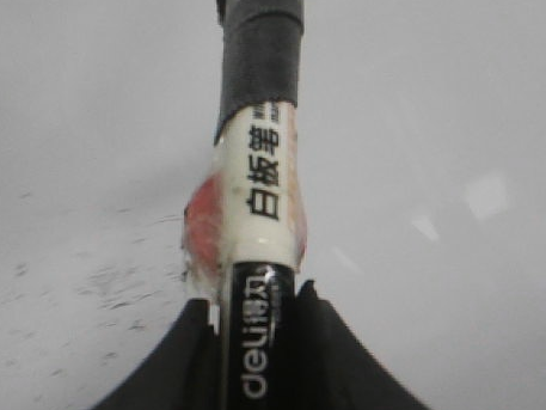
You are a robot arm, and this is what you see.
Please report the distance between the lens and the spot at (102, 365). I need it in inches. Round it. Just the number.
12

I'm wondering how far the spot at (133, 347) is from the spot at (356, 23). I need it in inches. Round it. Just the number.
8

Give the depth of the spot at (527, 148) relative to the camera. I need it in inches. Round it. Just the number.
12

